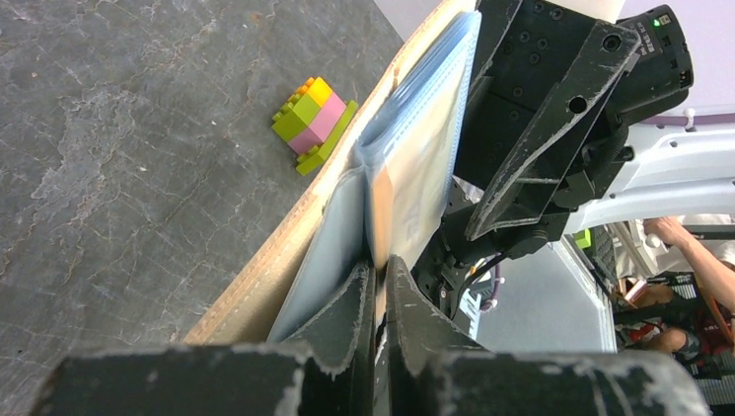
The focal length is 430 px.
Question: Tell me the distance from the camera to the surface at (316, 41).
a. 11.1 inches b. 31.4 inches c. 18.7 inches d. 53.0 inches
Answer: c.

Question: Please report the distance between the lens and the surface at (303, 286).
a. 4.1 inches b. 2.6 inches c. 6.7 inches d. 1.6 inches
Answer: a.

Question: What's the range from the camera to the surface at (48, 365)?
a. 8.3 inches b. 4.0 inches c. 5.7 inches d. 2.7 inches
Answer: a.

